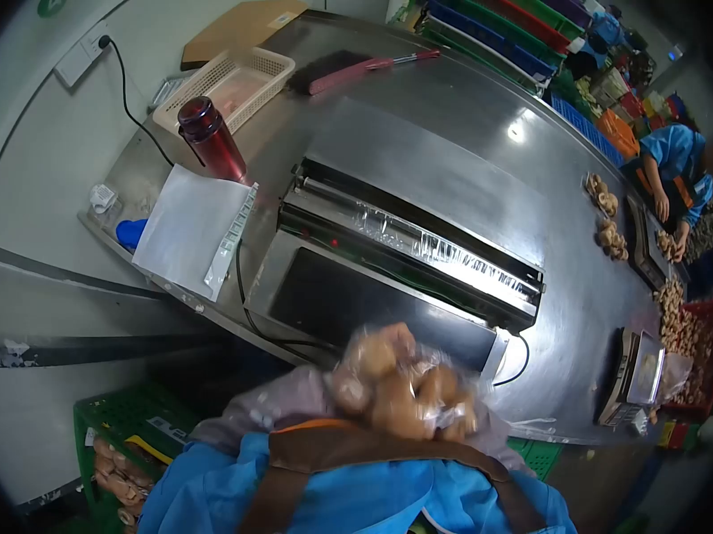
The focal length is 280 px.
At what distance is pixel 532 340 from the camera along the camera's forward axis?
0.572 m

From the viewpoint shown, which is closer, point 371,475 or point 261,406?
point 371,475

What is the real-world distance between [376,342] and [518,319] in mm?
320

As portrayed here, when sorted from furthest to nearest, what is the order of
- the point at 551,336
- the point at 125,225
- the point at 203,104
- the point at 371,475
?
the point at 551,336 → the point at 125,225 → the point at 203,104 → the point at 371,475

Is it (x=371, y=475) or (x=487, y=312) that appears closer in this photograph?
(x=371, y=475)

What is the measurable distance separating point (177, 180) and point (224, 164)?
123mm

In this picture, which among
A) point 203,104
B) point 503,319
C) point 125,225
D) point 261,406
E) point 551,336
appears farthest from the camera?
point 551,336

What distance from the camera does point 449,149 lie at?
482 millimetres

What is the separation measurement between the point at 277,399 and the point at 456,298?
0.329m

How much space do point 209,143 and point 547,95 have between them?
2741mm

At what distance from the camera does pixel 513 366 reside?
0.523 m

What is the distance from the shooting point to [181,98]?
53.6 centimetres

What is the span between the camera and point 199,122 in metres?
0.366

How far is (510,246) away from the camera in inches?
17.16

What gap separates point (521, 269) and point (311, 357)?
443 mm

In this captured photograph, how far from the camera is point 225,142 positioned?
1.455 feet

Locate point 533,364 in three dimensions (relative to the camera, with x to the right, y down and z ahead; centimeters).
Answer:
(45.1, 25.1, 56.0)

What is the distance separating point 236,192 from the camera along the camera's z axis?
0.522 meters

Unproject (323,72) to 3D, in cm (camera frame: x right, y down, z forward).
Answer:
(-9.1, -54.5, 62.3)

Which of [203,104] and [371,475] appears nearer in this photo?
[371,475]

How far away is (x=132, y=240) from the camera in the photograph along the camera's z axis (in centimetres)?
47.9

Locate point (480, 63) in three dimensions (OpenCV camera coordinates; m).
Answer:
(0.479, -0.773, 0.748)

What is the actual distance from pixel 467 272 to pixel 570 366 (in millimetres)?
534
